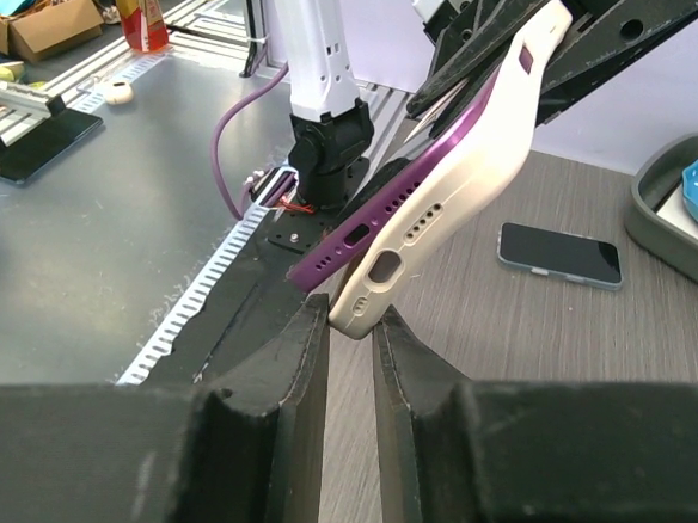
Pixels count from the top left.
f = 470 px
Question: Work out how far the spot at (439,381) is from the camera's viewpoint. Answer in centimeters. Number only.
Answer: 8.1

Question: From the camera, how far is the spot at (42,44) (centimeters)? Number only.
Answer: 235.5

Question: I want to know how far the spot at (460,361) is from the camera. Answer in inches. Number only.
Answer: 19.0

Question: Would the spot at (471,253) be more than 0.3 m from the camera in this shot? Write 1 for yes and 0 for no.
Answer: 1

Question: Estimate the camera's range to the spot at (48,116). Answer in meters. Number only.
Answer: 0.719

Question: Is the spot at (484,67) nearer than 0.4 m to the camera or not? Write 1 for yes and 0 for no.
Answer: 1

